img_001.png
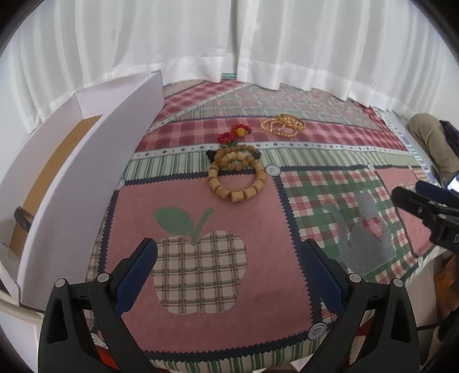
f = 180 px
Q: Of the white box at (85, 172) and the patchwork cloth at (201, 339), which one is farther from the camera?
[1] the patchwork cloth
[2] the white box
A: 2
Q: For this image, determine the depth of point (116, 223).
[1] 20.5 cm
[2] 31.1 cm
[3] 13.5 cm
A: 1
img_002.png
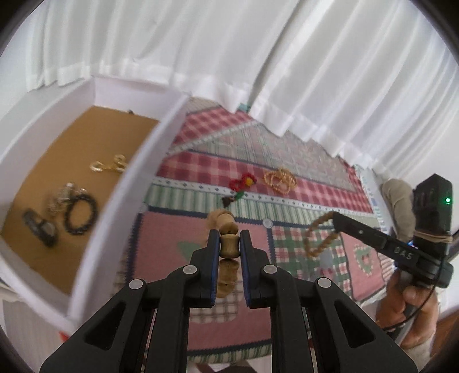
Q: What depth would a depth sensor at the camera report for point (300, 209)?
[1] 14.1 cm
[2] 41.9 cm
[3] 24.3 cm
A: 2
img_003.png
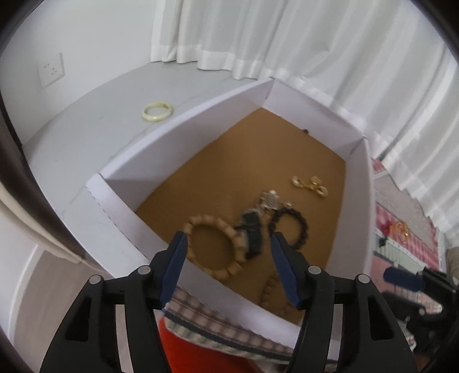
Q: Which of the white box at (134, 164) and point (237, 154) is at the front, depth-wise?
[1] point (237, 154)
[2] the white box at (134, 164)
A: 2
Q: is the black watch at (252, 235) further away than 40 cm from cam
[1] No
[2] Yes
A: 1
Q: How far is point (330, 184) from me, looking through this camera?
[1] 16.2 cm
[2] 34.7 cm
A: 2
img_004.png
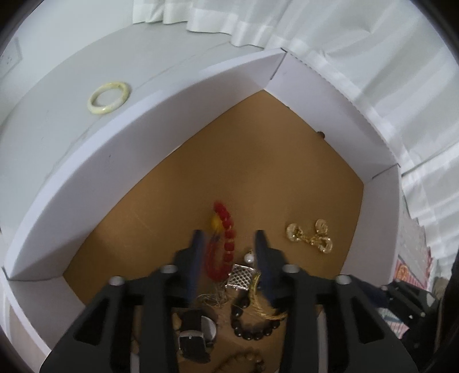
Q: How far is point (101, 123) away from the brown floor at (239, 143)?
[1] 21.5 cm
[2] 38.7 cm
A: 1
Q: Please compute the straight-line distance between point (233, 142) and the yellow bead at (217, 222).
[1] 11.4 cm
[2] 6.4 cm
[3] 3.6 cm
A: 1
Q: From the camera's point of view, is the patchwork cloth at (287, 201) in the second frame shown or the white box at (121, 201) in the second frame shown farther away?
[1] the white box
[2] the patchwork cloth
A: 2
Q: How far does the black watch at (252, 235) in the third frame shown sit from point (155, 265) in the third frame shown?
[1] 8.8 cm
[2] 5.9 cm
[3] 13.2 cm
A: 3
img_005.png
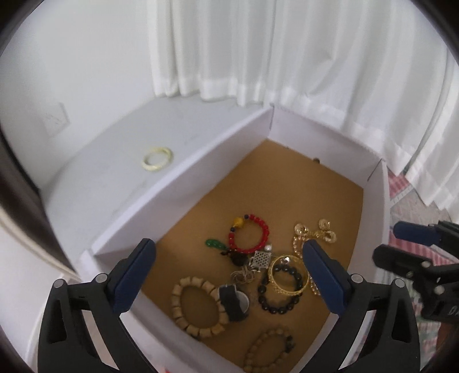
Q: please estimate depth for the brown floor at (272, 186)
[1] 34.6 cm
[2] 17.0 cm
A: 1
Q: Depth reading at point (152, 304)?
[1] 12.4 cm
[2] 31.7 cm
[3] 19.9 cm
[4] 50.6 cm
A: 3
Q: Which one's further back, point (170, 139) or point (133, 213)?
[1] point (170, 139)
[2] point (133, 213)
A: 1
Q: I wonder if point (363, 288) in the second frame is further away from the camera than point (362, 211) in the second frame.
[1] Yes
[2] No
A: 2
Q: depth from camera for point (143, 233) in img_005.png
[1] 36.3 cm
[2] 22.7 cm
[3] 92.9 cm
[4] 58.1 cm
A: 2
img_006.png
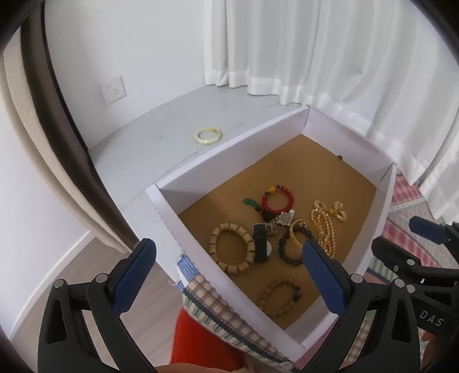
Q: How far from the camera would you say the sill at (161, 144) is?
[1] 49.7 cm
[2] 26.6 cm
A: 1
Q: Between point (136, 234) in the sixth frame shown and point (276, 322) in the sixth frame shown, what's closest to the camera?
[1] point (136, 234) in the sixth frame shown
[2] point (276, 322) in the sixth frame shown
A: 2
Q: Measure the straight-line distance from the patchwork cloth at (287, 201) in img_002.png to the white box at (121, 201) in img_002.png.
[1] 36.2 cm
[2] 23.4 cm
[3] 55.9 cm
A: 1
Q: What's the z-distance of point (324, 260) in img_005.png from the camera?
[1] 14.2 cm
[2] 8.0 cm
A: 2
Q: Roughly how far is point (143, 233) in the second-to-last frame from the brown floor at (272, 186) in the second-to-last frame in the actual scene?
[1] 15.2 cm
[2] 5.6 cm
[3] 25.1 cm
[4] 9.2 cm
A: 3
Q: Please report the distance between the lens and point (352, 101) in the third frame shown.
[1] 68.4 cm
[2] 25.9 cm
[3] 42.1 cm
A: 3
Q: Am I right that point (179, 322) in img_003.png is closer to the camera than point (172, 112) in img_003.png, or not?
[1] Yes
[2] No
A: 1
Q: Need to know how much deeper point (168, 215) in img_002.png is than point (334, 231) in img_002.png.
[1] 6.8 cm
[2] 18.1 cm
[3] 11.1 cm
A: 3
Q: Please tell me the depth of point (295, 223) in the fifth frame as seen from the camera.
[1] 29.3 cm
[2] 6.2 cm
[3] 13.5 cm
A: 1
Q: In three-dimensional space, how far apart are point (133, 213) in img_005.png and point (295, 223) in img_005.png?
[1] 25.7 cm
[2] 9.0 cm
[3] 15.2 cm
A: 1
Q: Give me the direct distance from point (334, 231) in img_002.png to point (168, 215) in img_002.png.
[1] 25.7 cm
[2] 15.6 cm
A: 1
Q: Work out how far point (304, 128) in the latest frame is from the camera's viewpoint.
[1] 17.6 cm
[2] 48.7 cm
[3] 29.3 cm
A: 2
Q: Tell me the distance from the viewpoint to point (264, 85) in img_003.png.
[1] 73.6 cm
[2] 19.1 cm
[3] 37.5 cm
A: 3
